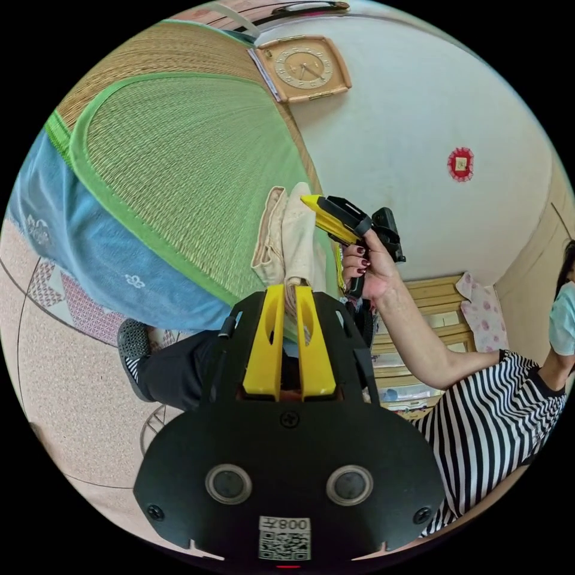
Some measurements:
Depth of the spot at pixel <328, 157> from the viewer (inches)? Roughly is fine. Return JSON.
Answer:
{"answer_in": 41}
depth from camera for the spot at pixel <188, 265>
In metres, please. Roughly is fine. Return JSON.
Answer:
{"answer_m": 0.18}
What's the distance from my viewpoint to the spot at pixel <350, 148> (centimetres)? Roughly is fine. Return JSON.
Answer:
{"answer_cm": 93}
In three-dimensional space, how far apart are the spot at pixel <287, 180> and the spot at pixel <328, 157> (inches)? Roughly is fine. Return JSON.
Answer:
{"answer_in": 34}
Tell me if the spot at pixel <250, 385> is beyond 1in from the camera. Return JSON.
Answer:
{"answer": true}
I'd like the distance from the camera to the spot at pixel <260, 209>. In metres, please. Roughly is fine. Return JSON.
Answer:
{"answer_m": 0.35}
